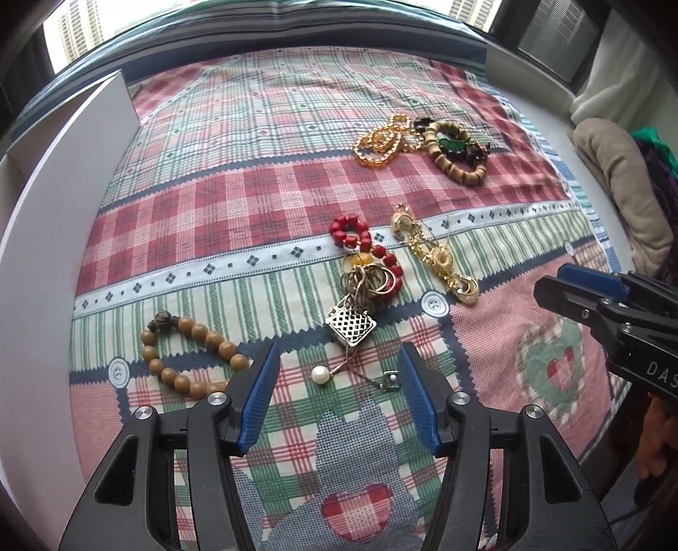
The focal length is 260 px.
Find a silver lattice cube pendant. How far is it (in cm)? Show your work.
Position in the image: (351, 326)
Endpoints: (332, 309), (365, 338)
Size in pixels = √((365 − 332)² + (338 − 309)²) = 44 px
Physical size ≈ 2.7 cm
Distance from the camera = focal length × physical size / size in pixels = 260 × 2.7 / 44 = 16.0 cm
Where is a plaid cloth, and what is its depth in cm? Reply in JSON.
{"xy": [259, 132], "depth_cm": 23.6}
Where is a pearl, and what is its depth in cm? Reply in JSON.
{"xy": [321, 374], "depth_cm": 15.2}
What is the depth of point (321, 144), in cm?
23.8
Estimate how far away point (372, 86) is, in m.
0.302
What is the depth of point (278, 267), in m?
0.181
